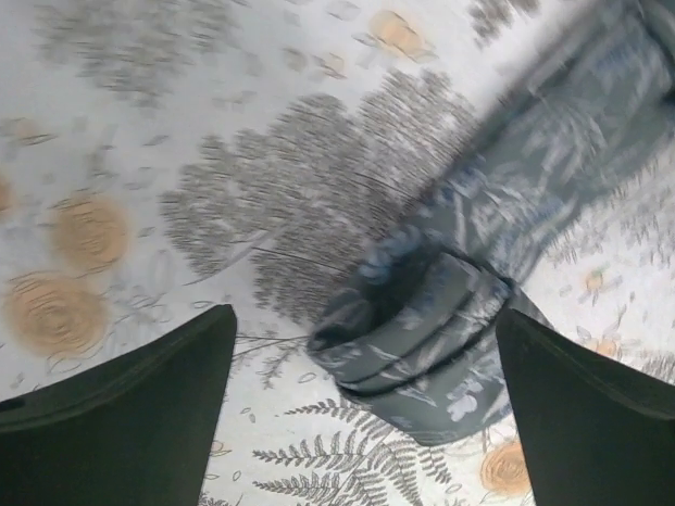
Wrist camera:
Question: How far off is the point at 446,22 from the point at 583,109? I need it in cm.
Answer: 6.1 centimeters

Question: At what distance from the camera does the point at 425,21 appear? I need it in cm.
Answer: 17.2 centimeters

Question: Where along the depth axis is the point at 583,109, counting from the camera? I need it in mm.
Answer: 169 millimeters

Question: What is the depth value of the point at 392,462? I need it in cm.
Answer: 24.2 centimeters

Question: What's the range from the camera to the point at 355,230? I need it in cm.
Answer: 19.8 centimeters

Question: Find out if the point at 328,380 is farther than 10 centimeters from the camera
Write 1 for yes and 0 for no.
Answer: 1

